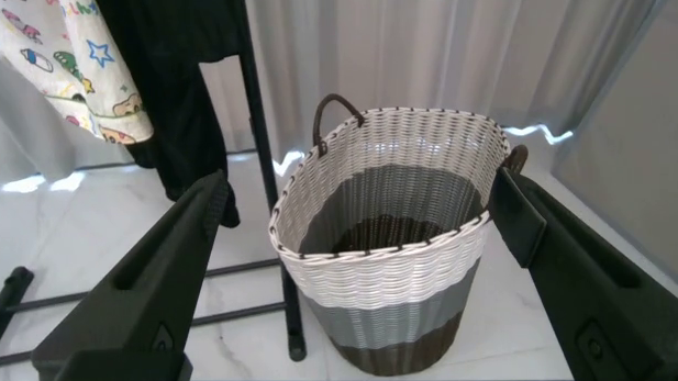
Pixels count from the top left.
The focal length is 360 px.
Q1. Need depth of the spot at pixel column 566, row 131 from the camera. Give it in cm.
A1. 146.0 centimeters

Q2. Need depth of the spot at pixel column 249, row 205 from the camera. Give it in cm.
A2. 119.4 centimeters

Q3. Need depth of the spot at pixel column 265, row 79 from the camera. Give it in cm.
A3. 121.8 centimeters

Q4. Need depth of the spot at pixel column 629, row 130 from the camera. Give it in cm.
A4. 105.8 centimeters

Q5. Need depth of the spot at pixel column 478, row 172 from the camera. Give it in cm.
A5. 78.6 centimeters

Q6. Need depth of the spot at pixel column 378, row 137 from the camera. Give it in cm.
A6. 78.8 centimeters

